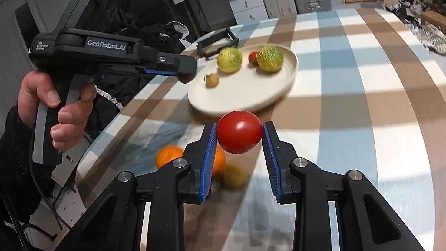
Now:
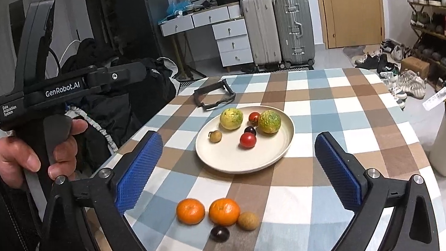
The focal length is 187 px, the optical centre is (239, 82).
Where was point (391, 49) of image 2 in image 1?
[409, 4]
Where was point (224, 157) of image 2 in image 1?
[216, 100]
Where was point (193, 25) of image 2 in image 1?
out of view
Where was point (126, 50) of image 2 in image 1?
[139, 23]
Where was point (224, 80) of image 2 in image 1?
[228, 29]
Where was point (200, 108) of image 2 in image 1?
[203, 58]
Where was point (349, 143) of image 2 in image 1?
[366, 80]
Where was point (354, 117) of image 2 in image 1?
[371, 53]
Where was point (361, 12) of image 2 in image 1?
out of view
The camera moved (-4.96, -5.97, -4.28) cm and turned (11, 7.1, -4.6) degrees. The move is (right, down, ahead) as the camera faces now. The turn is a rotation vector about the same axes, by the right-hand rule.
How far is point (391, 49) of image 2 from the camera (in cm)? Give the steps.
Same point in image 1: (409, 4)
Lens distortion: too large to triangulate
Depth by eye: about 195.1 cm
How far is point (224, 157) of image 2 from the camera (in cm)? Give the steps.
Same point in image 1: (216, 100)
Lens distortion: too large to triangulate
Depth by eye: about 34.8 cm
